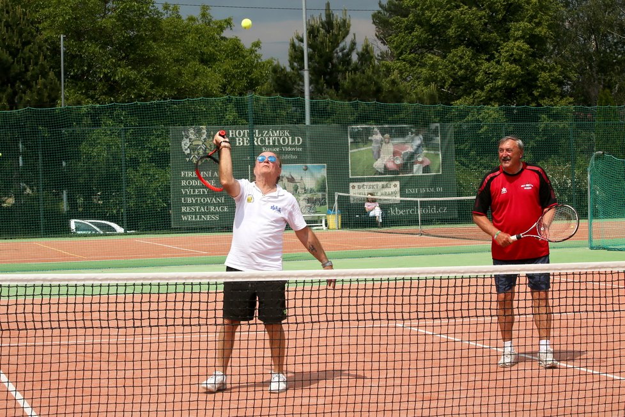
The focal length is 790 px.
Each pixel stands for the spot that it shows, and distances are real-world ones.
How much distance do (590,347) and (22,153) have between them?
15012mm

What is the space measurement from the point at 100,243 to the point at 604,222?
40.5 ft

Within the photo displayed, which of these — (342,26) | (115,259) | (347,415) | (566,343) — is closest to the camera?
(347,415)

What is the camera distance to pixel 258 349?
6566 millimetres

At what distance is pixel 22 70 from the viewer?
27453 millimetres

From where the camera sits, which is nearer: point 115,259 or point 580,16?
point 115,259

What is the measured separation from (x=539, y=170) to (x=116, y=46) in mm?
32035

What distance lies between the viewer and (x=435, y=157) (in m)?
22.2

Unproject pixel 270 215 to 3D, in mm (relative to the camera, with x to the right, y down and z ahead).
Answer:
(-284, 49, 5246)

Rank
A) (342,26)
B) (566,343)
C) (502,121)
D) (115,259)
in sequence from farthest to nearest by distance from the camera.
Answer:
(342,26) → (502,121) → (115,259) → (566,343)

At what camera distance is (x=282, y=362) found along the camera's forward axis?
17.0 ft

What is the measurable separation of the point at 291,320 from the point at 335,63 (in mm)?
24013

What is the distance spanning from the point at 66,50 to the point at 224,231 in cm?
1918

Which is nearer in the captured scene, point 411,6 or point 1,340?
point 1,340

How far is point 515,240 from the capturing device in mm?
5691

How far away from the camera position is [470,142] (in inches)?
869

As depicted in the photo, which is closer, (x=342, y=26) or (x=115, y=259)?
(x=115, y=259)

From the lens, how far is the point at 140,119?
2006 centimetres

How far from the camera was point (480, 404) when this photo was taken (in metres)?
4.68

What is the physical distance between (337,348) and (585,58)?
1698 inches

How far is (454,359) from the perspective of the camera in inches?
230

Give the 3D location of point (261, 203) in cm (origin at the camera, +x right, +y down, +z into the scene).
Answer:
(-34, -4, 527)

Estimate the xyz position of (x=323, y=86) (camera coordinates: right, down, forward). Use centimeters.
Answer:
(43, -472, 3030)
